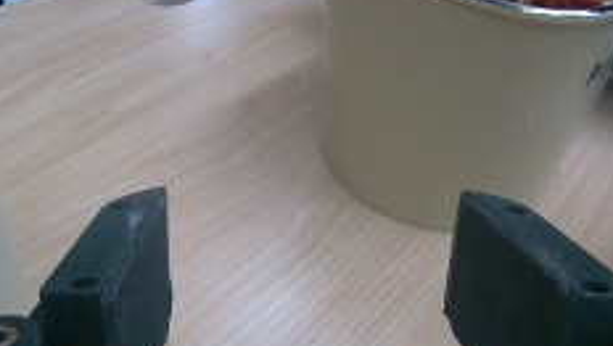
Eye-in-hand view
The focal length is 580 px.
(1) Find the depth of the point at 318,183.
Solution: It's roughly 33.2 centimeters from the lens.
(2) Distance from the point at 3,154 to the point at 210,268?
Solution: Just about 15.7 centimeters.
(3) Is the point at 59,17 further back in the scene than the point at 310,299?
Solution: Yep
